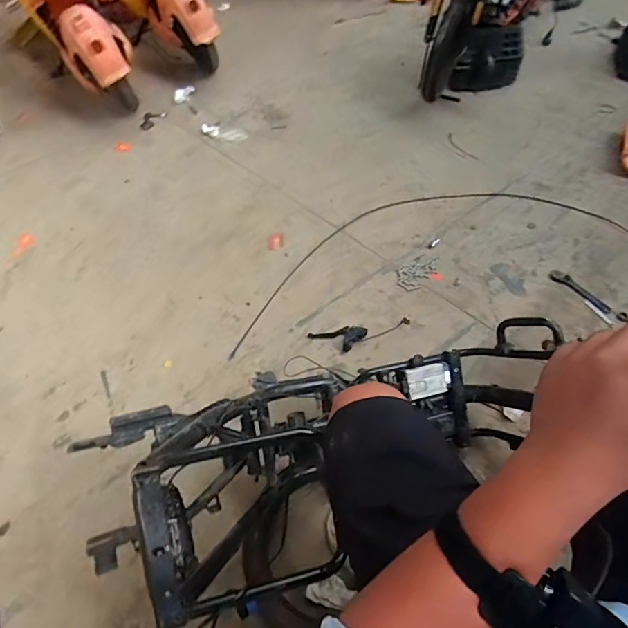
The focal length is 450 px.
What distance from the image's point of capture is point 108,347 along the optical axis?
128.6 cm

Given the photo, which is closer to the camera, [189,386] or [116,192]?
[189,386]

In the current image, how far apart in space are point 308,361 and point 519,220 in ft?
3.162

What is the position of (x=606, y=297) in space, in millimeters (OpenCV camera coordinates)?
(881, -49, 1336)

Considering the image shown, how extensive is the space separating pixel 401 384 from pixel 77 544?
813 millimetres

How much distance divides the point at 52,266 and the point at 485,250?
1.465 meters

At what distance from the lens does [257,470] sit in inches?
36.60

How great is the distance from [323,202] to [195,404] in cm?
86.3

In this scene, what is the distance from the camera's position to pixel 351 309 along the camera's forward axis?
4.419 feet

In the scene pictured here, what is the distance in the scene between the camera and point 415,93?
1.940 meters

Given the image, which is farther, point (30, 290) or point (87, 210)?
point (87, 210)

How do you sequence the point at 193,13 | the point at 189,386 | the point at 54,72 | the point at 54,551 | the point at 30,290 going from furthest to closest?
the point at 54,72, the point at 193,13, the point at 30,290, the point at 189,386, the point at 54,551

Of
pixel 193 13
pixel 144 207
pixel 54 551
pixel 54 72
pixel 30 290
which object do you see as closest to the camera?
pixel 54 551

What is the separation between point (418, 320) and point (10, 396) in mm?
1159

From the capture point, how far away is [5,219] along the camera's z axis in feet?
5.469

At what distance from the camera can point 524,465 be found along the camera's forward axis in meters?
0.312

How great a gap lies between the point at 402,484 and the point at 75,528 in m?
0.887

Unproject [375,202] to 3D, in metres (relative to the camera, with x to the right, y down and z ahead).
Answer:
(0.228, -0.409, 1.641)

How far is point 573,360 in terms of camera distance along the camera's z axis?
1.068ft

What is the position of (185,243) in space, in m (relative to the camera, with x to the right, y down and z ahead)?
(-0.448, -0.246, 1.553)

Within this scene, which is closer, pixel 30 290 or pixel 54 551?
pixel 54 551

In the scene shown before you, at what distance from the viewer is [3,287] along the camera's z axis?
146.7cm

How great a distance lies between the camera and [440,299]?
4.514 ft
